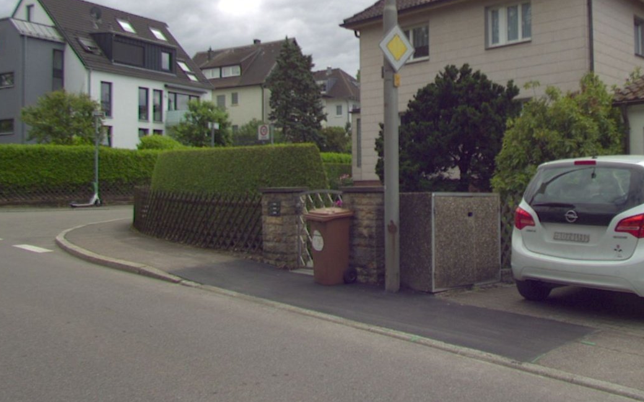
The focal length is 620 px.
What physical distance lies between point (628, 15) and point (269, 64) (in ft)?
139

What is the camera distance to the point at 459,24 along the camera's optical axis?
18.4 metres

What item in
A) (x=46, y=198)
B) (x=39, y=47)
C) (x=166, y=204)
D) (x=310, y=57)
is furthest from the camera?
(x=310, y=57)

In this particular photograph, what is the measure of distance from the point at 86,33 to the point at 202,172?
36.9 metres

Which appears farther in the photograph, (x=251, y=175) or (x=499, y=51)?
(x=499, y=51)

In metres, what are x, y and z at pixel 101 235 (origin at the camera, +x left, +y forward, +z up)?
(4.54, 13.62, -0.67)

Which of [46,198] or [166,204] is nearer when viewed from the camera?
[166,204]

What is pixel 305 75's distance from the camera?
173 feet

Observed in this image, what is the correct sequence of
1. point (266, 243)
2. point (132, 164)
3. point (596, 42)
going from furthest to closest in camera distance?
point (132, 164) > point (596, 42) > point (266, 243)

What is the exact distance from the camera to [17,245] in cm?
1298

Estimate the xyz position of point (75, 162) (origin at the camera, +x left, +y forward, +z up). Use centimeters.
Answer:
(1050, 2796, 166)

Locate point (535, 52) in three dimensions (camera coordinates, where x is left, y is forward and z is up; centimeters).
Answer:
(-598, 1650, 403)

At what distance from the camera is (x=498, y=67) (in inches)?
685

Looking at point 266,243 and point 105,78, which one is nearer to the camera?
point 266,243

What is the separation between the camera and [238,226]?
33.0ft

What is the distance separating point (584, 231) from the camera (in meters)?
5.72

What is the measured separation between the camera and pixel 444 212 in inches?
280

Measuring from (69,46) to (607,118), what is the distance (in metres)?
39.7

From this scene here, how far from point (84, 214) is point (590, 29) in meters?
17.3

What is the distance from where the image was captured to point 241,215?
10.1m

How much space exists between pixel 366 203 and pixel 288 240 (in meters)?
1.70

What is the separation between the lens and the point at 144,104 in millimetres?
45720

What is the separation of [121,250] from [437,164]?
6.64 m
